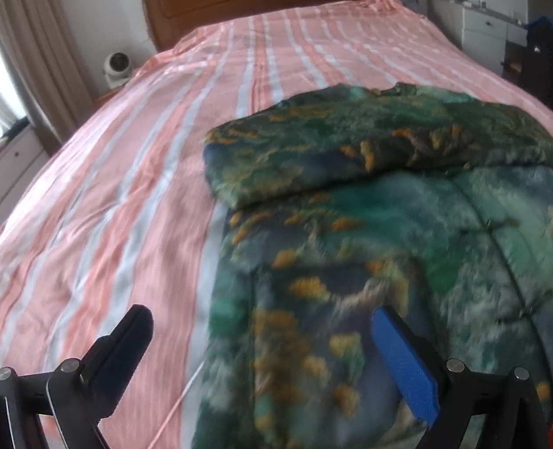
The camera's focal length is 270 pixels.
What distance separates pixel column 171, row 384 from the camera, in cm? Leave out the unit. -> 20.6
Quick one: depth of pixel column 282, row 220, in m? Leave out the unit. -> 0.275
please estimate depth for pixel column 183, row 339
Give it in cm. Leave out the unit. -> 23.7
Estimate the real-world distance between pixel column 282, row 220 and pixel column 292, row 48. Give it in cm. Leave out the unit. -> 100.0
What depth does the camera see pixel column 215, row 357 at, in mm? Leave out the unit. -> 189
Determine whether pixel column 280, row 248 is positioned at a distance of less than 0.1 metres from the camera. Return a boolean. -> False
